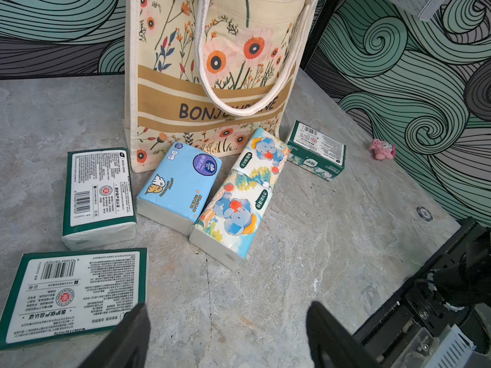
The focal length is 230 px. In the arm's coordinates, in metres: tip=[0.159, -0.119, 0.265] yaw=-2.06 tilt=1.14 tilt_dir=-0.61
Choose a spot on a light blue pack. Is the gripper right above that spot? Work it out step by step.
Light blue pack: pixel (173, 196)
Spot straight below the gripper: (179, 346)
Offset right in the picture ≈ -0.037 m
Offset up in the picture ≈ 0.181 m
Picture right, in the arm's axes = (cos(yaw), sin(yaw)) = (cos(-2.06), sin(-2.06)) = (-0.470, -0.883)
Picture up, in the arm's axes = (-sin(yaw), cos(yaw)) = (0.883, -0.470)
Move = offset right × picture right + offset up × picture up = -0.037 × (-0.470, -0.883) + 0.181 × (0.883, -0.470) = (0.177, -0.052) m
New position = tip + move = (0.159, -0.119) + (0.177, -0.052) = (0.336, -0.171) m
Distance to move = √(0.177² + (-0.052)²) = 0.184 m
Lined up (within 0.02 m)? 0.184 ≥ 0.02, so no
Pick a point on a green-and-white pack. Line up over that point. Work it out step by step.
Green-and-white pack: pixel (74, 291)
Spot straight below the gripper: (179, 346)
Offset right in the picture ≈ -0.127 m
Offset up in the picture ≈ 0.045 m
Picture right, in the arm's axes = (cos(yaw), sin(yaw)) = (cos(-2.06), sin(-2.06)) = (-0.470, -0.883)
Picture up, in the arm's axes = (-sin(yaw), cos(yaw)) = (0.883, -0.470)
Move = offset right × picture right + offset up × picture up = -0.127 × (-0.470, -0.883) + 0.045 × (0.883, -0.470) = (0.099, 0.091) m
New position = tip + move = (0.159, -0.119) + (0.099, 0.091) = (0.258, -0.028) m
Distance to move = √(0.099² + 0.091²) = 0.134 m
Already lined up (within 0.02 m)? 0.134 ≥ 0.02, so no
